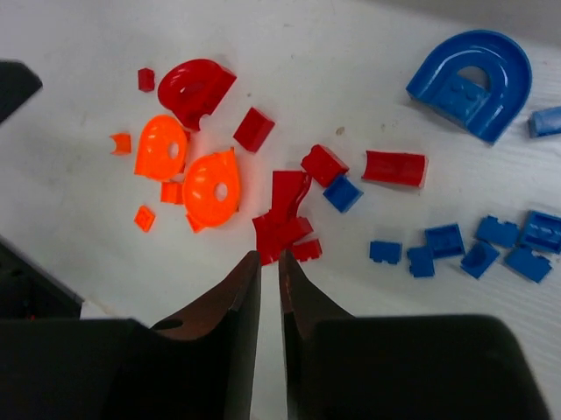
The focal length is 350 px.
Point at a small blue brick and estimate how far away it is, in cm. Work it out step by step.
Pixel: (342, 192)
Edges: (332, 182), (353, 204)
Span in the image = sqrt((353 - 332)**2 + (204 - 182)**2) = 30 px
True span ~ 1.7 cm
Depth = focal length * true span / span in the image = 350 * 1.7 / 30 = 19.8 cm
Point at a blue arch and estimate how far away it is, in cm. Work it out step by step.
Pixel: (484, 113)
Edges: (433, 50), (523, 105)
Span in the image = sqrt((523 - 433)**2 + (105 - 50)**2) = 105 px
True span ~ 4.7 cm
Depth = focal length * true span / span in the image = 350 * 4.7 / 105 = 15.7 cm
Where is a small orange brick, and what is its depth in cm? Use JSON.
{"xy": [145, 218], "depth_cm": 27.8}
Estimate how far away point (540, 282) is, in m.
0.158
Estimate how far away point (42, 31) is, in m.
0.347
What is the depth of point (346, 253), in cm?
20.2
